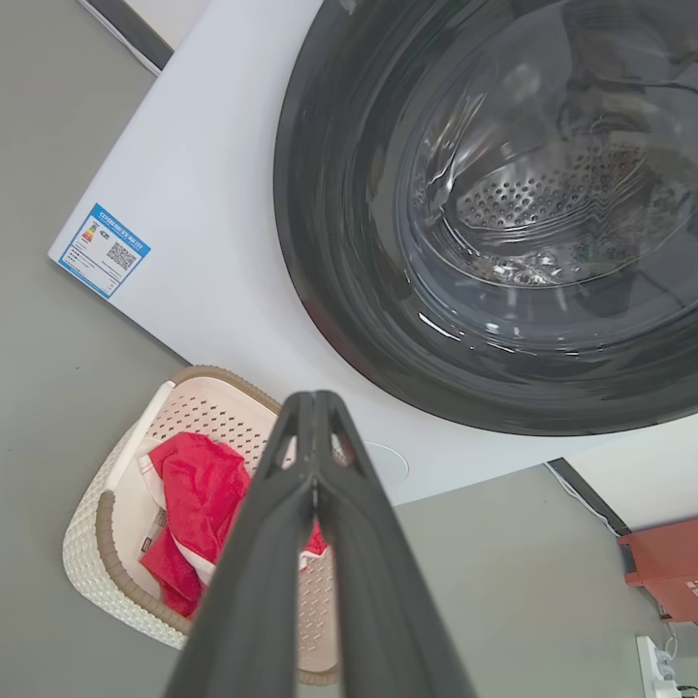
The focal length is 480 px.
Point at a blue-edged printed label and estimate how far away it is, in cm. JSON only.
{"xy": [104, 253], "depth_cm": 56.2}
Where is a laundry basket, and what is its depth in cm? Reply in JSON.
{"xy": [207, 403], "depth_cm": 53.6}
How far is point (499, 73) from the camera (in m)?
0.385
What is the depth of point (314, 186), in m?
0.437
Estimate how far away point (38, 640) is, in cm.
42.6
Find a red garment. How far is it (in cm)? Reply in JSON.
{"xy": [199, 466], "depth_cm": 57.8}
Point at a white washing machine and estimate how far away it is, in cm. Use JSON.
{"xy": [560, 234], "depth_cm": 47.5}
